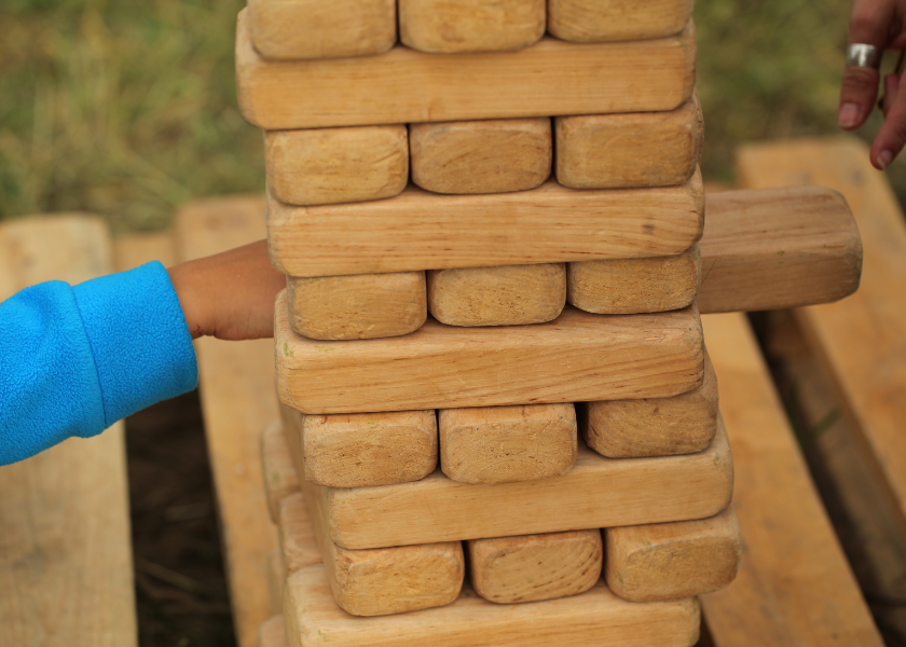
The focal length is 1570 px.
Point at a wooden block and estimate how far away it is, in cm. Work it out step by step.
Pixel: (463, 82)
Endpoints: (239, 92), (692, 76)
Apparent size = √((692 - 239)² + (92 - 76)²) = 453 px
Physical size ≈ 18.8 cm
Depth = focal length · physical size / apparent size = 1570 · 18.8 / 453 = 65.2 cm
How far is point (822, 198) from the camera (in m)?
0.80
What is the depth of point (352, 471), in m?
0.72
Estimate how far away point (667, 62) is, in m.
0.65
